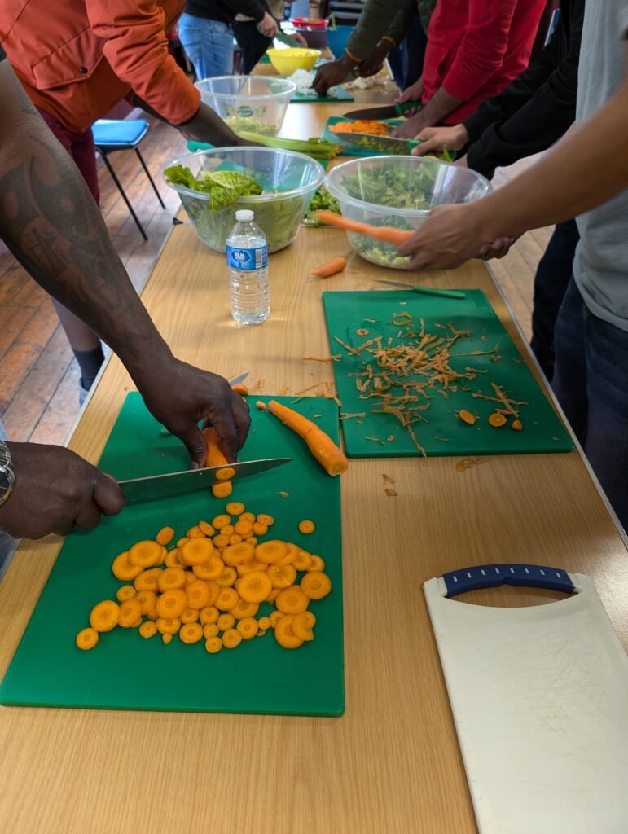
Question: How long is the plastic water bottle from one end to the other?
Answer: approx. 0.18m

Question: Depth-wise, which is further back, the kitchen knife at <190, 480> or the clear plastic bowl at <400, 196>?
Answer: the clear plastic bowl

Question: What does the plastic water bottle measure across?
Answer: approx. 0.06m

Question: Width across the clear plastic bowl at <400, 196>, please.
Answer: approx. 0.26m

